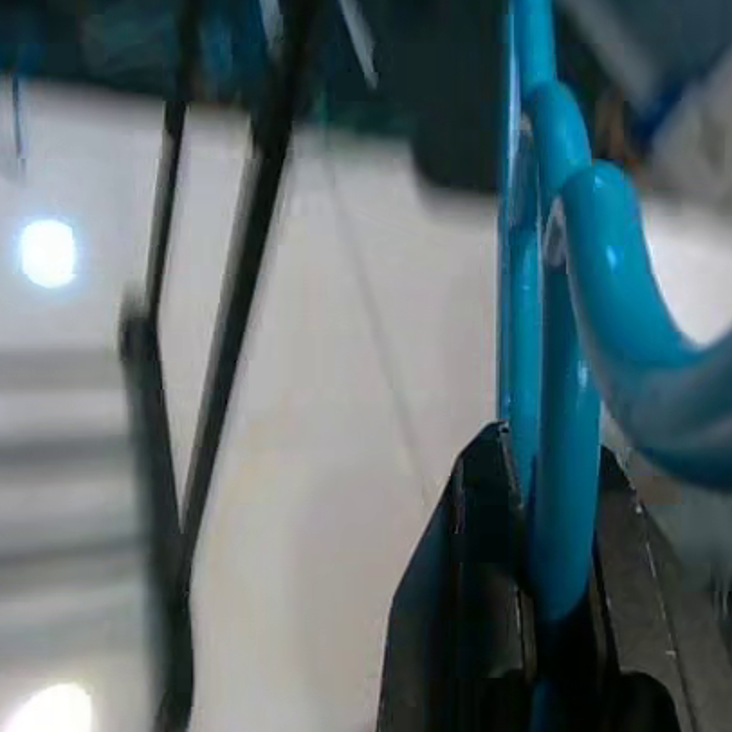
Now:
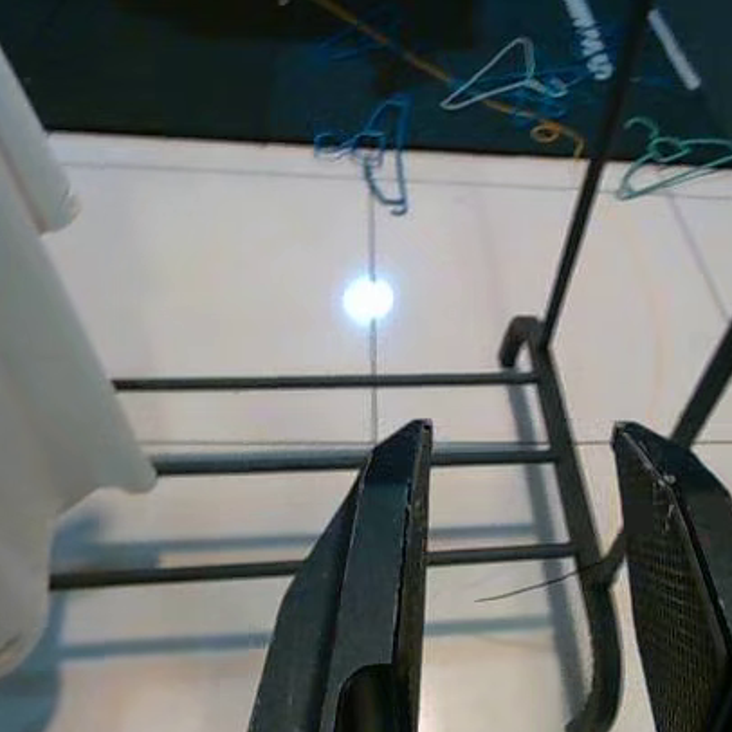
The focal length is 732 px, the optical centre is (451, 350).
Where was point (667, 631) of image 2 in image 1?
on the gripper
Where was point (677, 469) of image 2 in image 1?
on the gripper
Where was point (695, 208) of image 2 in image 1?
[352, 176]
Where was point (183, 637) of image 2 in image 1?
out of view
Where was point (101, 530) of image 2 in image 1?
out of view
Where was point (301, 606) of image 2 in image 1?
on the gripper
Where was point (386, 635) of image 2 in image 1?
on the gripper
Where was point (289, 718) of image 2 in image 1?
on the gripper
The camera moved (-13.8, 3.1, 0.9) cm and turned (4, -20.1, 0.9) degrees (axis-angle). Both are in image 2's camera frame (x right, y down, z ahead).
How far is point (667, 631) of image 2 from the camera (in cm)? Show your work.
In image 1: it moves with the camera, so can't triangulate
Depth by eye ≈ 8.5 cm
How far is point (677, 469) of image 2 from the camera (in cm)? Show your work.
In image 1: it moves with the camera, so can't triangulate
Depth by eye ≈ 9.2 cm
